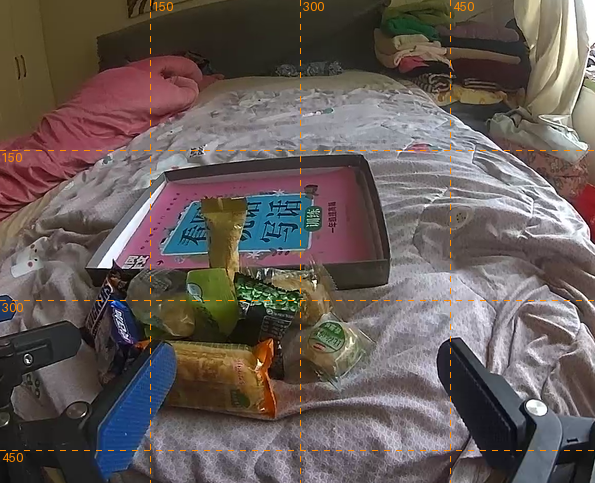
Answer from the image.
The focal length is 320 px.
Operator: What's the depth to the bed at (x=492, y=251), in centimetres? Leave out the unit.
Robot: 29.4
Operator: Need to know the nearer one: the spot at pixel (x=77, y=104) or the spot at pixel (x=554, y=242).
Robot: spot at pixel (x=554, y=242)
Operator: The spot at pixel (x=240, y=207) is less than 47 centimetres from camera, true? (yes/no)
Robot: yes
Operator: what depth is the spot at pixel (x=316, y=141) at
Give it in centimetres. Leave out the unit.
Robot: 60.7
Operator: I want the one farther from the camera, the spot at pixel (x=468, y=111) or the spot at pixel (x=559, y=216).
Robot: spot at pixel (x=468, y=111)
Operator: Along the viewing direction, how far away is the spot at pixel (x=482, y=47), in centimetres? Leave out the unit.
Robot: 134.2
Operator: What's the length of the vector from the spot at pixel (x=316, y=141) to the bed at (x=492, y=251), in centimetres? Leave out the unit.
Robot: 41.4
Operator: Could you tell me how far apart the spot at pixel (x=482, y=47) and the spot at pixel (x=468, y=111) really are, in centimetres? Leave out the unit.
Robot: 46.6
